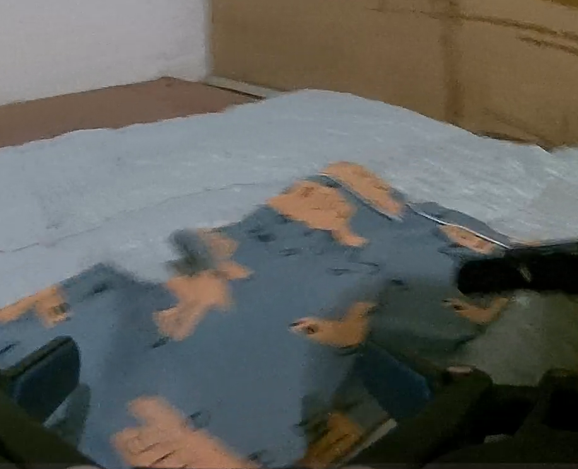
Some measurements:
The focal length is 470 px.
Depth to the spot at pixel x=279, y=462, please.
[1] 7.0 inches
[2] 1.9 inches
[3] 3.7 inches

1

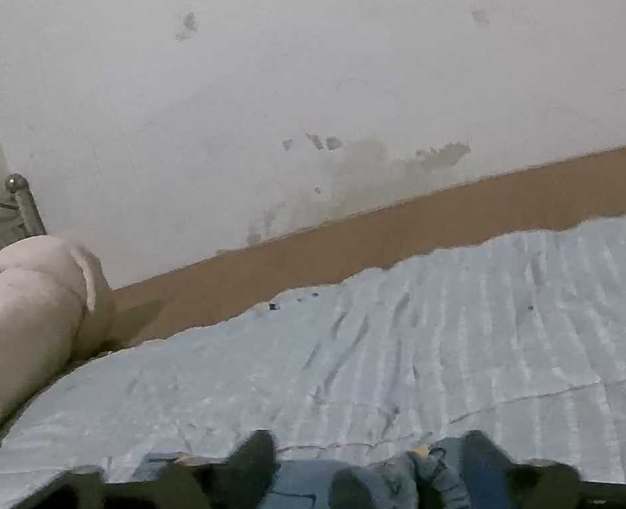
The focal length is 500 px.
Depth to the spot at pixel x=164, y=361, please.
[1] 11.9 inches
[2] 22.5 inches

2

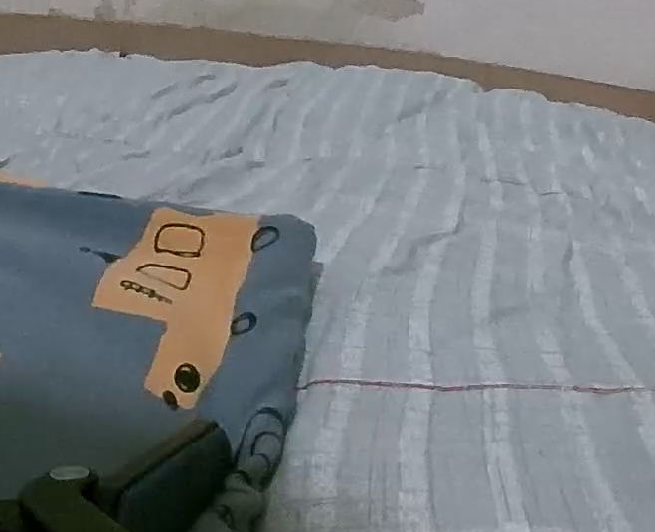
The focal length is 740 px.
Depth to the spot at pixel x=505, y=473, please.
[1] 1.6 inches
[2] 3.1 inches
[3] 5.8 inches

3

